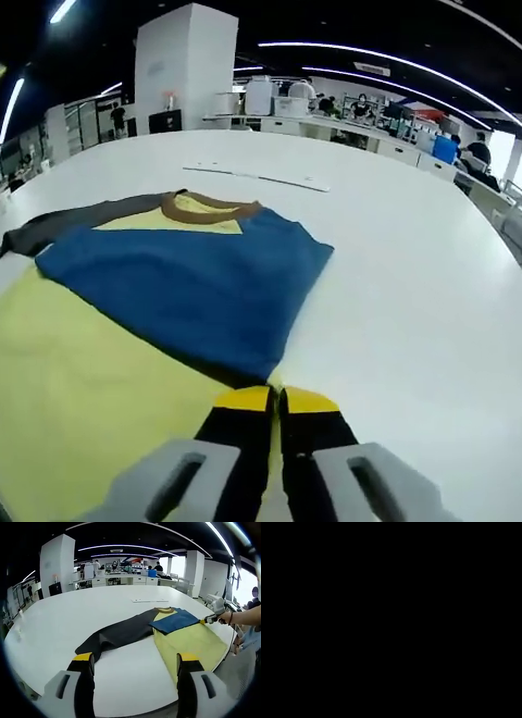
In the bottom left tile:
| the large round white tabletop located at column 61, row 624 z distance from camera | 0.332 m |
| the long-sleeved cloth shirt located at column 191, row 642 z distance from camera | 0.277 m |
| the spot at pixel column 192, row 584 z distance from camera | 3.410 m |
